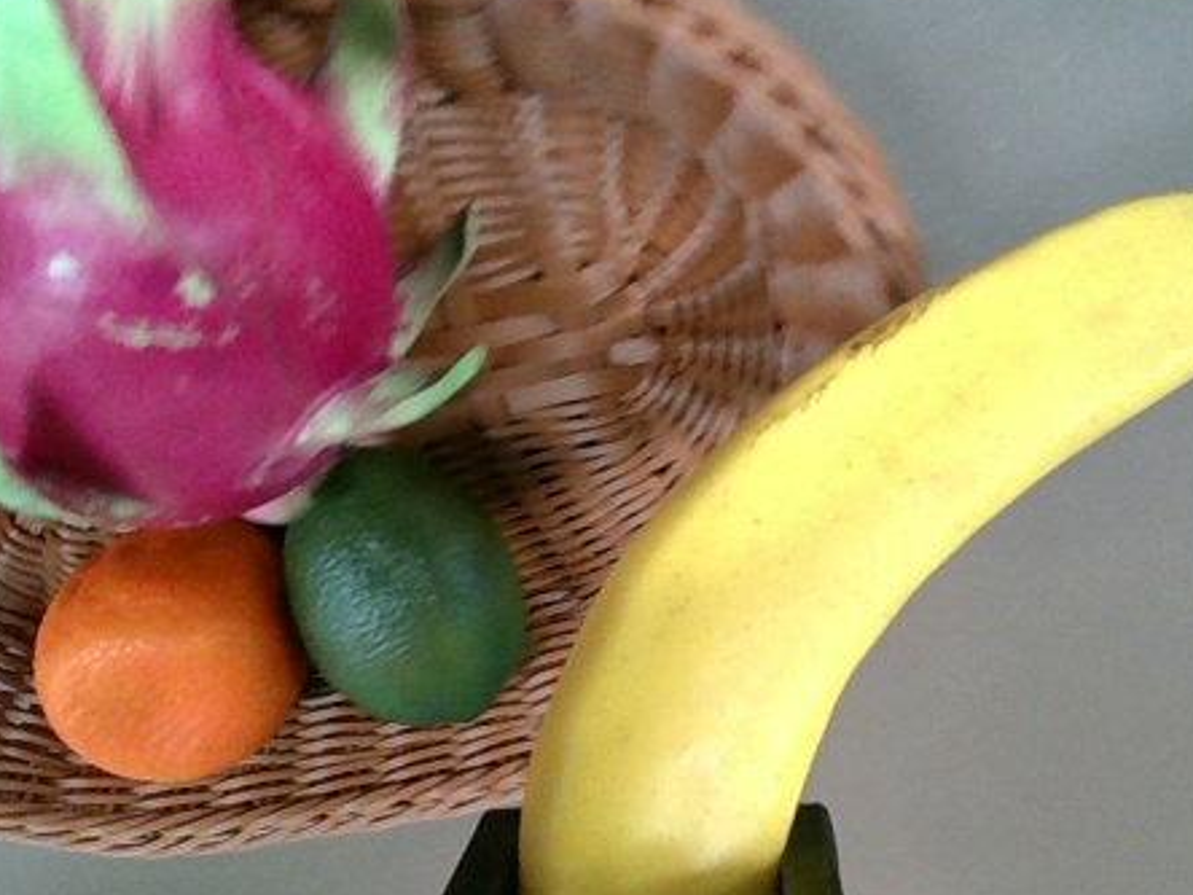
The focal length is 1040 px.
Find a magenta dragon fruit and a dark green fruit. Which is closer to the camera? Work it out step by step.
Magenta dragon fruit: pixel (149, 313), depth ≈ 19.2 cm
Dark green fruit: pixel (409, 595), depth ≈ 27.0 cm
Depths: 19.2 < 27.0
Closer to the camera: magenta dragon fruit
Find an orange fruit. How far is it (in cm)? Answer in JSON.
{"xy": [165, 649], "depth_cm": 26.6}
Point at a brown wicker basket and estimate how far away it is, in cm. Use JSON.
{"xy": [662, 181], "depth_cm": 29.3}
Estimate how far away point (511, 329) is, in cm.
30.5
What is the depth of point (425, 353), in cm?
30.3
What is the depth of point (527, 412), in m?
0.317
